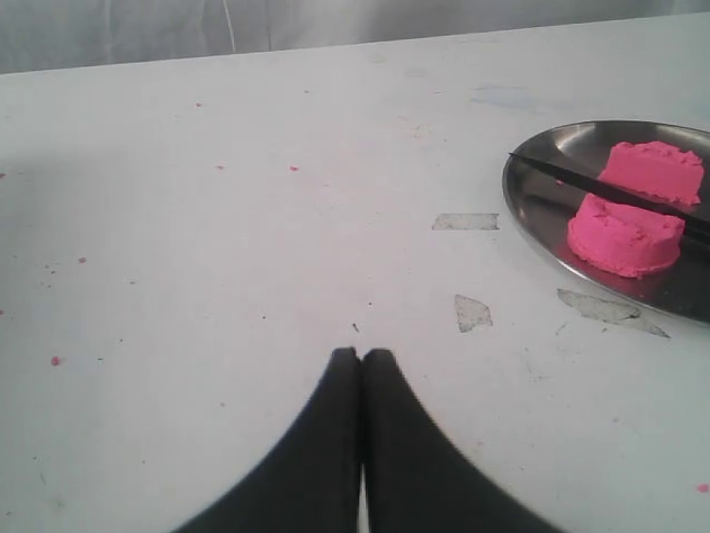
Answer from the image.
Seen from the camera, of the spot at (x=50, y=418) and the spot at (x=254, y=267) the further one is the spot at (x=254, y=267).
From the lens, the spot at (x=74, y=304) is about 34.6 centimeters away.
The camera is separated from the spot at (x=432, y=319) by 34.2 centimeters.
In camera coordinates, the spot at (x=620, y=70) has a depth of 66.7 centimeters.
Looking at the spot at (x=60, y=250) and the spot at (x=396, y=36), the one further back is the spot at (x=396, y=36).
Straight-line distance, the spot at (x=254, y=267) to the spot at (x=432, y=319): 12.4 centimeters.
